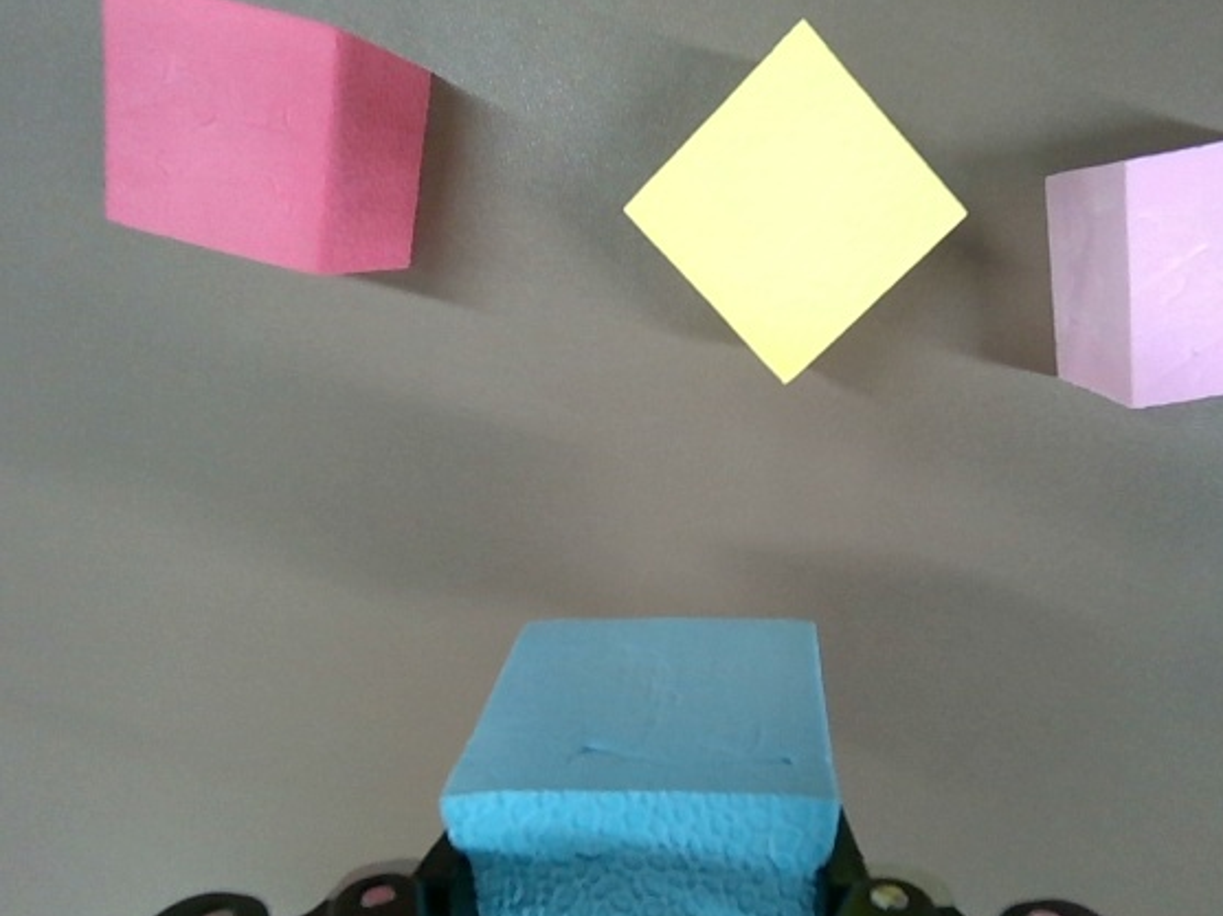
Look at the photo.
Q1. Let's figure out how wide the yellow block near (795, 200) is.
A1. approx. 6.0 centimeters

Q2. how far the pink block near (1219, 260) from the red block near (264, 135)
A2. approx. 24.2 centimeters

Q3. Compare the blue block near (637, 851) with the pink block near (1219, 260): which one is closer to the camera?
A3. the blue block

